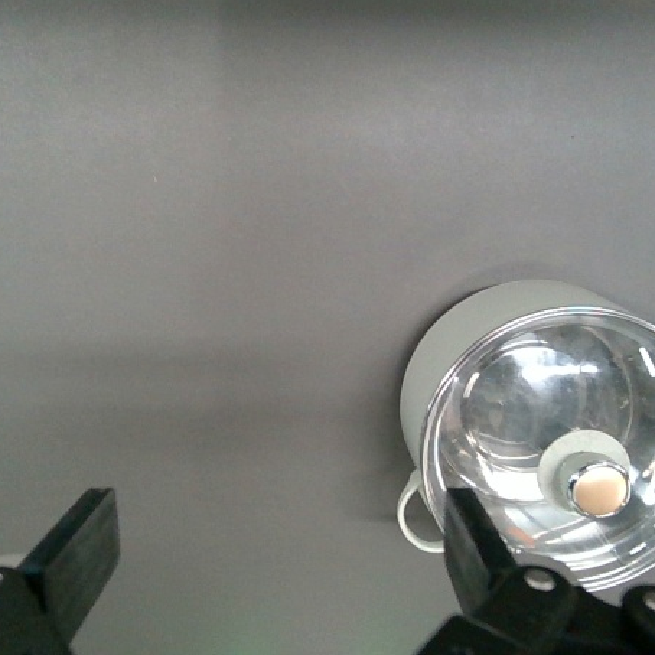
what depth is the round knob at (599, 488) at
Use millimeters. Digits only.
391

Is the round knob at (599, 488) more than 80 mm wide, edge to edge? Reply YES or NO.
NO.

